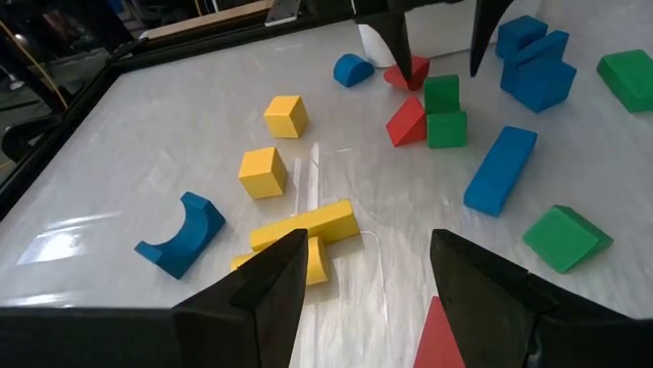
To grasp the blue arch block @ x=352, y=71, what opening width is needed? Use mm.
Around 35 mm

What's the straight distance from the blue arch block @ x=352, y=71 over to the long yellow block @ x=330, y=223? Use mm.
Around 198 mm

Who is nearer to the camera, the blue arch block @ x=352, y=71 or the long yellow block @ x=330, y=223?
The long yellow block

